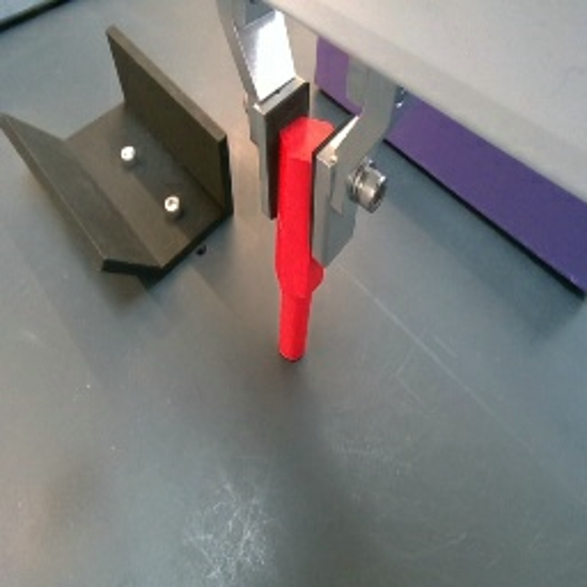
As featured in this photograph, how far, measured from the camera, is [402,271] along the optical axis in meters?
0.227

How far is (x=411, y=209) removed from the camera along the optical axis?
250mm

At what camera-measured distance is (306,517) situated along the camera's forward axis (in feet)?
0.550

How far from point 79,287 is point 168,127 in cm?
9.6

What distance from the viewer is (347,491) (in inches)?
6.81

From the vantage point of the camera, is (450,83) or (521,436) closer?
(450,83)

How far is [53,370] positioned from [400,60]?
20.3cm

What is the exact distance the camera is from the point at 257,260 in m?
0.227

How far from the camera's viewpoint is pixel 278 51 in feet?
0.421

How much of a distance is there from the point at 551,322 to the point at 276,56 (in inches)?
7.98

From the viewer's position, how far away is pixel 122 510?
166 millimetres

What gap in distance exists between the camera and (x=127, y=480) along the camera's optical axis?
0.561ft

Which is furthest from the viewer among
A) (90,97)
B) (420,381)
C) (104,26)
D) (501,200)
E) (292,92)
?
(104,26)

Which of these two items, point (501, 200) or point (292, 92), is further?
point (501, 200)

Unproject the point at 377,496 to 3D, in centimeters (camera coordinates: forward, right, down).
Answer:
(17.2, 4.4, 7.4)

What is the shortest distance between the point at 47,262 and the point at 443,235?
0.841 ft

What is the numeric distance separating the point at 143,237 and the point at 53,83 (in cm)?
16.2

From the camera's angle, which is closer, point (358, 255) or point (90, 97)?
point (358, 255)

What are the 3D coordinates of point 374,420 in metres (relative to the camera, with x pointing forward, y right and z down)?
(0.188, 0.046, 0.050)

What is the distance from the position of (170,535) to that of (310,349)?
0.098 m

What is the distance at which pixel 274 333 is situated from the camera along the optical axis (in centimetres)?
20.6

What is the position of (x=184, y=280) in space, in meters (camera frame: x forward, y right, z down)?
(0.219, -0.063, -0.006)

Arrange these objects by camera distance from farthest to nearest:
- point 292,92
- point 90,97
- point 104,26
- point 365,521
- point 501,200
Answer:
point 104,26 > point 90,97 > point 501,200 > point 365,521 > point 292,92
